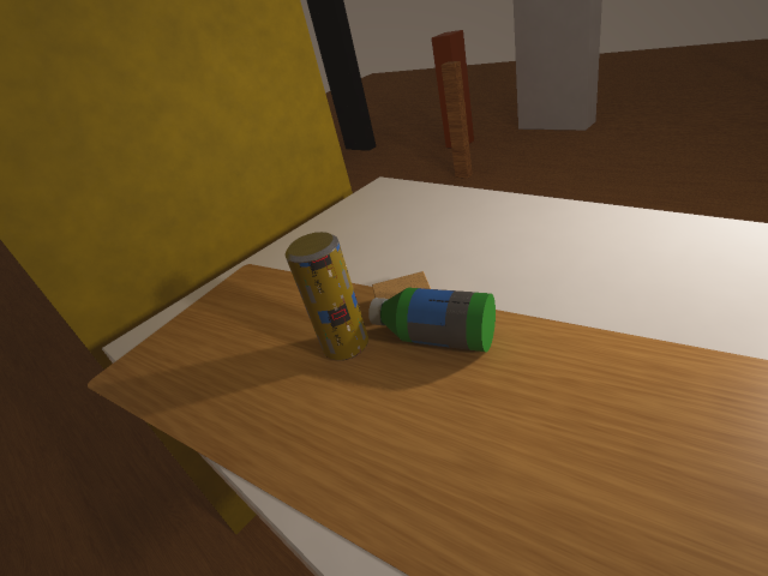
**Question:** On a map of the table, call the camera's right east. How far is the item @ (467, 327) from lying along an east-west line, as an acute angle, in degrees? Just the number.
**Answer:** 24

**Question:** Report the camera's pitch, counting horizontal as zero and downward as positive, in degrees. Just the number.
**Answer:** 34

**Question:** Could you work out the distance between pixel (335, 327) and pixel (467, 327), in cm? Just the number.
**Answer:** 13.2

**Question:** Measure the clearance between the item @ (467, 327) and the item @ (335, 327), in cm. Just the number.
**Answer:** 0.7

